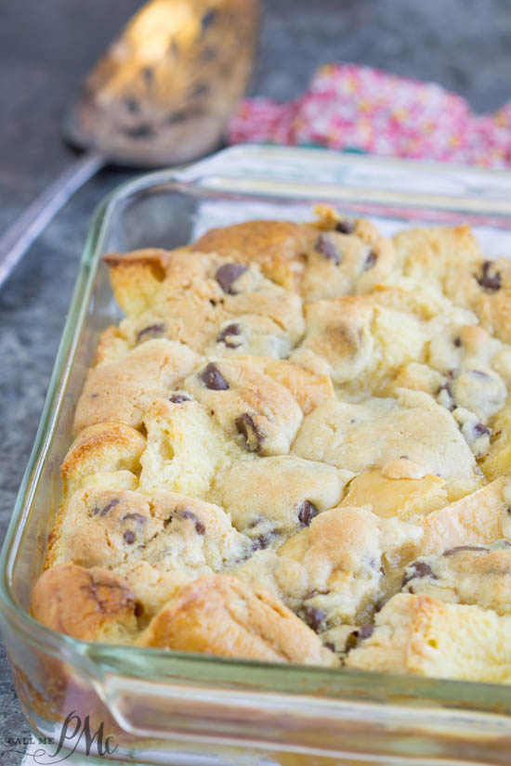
Question: Actual length of the browned crust seen at [233, 625], please.
Answer: It measures roughly 47mm.

Question: I'm curious how long the chocolate chip seen at [464, 548] is.
Answer: around 12mm

